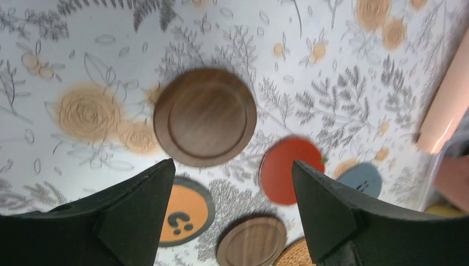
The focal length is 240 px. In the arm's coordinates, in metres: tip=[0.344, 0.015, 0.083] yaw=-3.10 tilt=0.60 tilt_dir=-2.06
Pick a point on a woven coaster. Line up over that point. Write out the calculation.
Woven coaster: pixel (298, 254)
Where the gripper would land: (208, 130)
Error right in the picture ~ 0.116 m
Error up in the picture ~ -0.191 m
Picture right, in the arm's axes = (cos(yaw), sin(yaw)) = (cos(-3.10), sin(-3.10)) = (-0.999, -0.042)
Picture up, in the arm's axes = (-sin(yaw), cos(yaw)) = (0.042, -0.999)
Move = error right * picture right + error up * picture up = 0.116 * (-0.999, -0.042) + (-0.191) * (0.042, -0.999) = (-0.124, 0.186) m
Target = tip + move = (0.344, 0.015) + (-0.124, 0.186) = (0.220, 0.201) m
Length of the move = sqrt((-0.124)**2 + 0.186**2) = 0.224 m
Lined up before moving (within 0.02 m)? 0.224 >= 0.02, so no
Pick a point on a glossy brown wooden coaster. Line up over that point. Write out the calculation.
Glossy brown wooden coaster: pixel (206, 114)
Where the gripper would land: (208, 130)
Error right in the picture ~ -0.001 m
Error up in the picture ~ 0.014 m
Picture right, in the arm's axes = (cos(yaw), sin(yaw)) = (cos(-3.10), sin(-3.10)) = (-0.999, -0.042)
Picture up, in the arm's axes = (-sin(yaw), cos(yaw)) = (0.042, -0.999)
Move = error right * picture right + error up * picture up = -0.001 * (-0.999, -0.042) + 0.014 * (0.042, -0.999) = (0.002, -0.014) m
Target = tip + move = (0.344, 0.015) + (0.002, -0.014) = (0.346, 0.001) m
Length of the move = sqrt(0.002**2 + (-0.014)**2) = 0.014 m
Lined up before moving (within 0.02 m)? 0.014 < 0.02, so yes
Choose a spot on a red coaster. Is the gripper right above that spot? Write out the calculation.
Red coaster: pixel (293, 148)
Where the gripper would land: (208, 130)
Error right in the picture ~ 0.091 m
Error up in the picture ~ -0.031 m
Picture right, in the arm's axes = (cos(yaw), sin(yaw)) = (cos(-3.10), sin(-3.10)) = (-0.999, -0.042)
Picture up, in the arm's axes = (-sin(yaw), cos(yaw)) = (0.042, -0.999)
Move = error right * picture right + error up * picture up = 0.091 * (-0.999, -0.042) + (-0.031) * (0.042, -0.999) = (-0.092, 0.027) m
Target = tip + move = (0.344, 0.015) + (-0.092, 0.027) = (0.252, 0.042) m
Length of the move = sqrt((-0.092)**2 + 0.027**2) = 0.096 m
Lined up (within 0.02 m)? 0.096 >= 0.02, so no
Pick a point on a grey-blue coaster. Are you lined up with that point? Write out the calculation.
Grey-blue coaster: pixel (360, 177)
Where the gripper would land: (208, 130)
Error right in the picture ~ 0.196 m
Error up in the picture ~ -0.087 m
Picture right, in the arm's axes = (cos(yaw), sin(yaw)) = (cos(-3.10), sin(-3.10)) = (-0.999, -0.042)
Picture up, in the arm's axes = (-sin(yaw), cos(yaw)) = (0.042, -0.999)
Move = error right * picture right + error up * picture up = 0.196 * (-0.999, -0.042) + (-0.087) * (0.042, -0.999) = (-0.199, 0.079) m
Target = tip + move = (0.344, 0.015) + (-0.199, 0.079) = (0.145, 0.094) m
Length of the move = sqrt((-0.199)**2 + 0.079**2) = 0.214 m
Lined up (within 0.02 m)? 0.214 >= 0.02, so no
